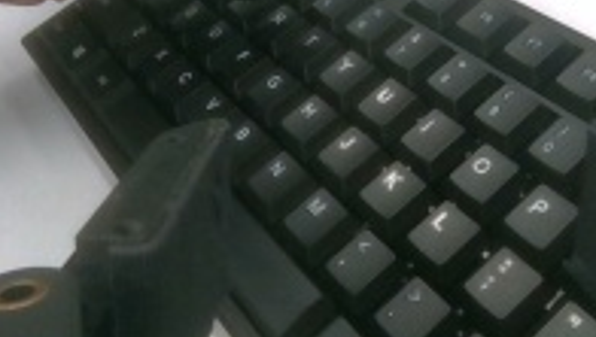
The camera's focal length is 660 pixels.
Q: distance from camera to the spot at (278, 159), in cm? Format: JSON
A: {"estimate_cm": 19.1}
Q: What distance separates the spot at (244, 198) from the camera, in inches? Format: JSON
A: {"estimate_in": 7.6}
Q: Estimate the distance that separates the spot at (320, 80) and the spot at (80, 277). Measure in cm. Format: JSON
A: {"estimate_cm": 13.9}
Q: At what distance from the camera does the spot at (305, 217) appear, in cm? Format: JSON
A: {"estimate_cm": 17.7}
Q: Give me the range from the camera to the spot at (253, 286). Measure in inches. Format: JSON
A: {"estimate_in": 6.8}
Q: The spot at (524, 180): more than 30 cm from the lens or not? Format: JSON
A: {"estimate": false}
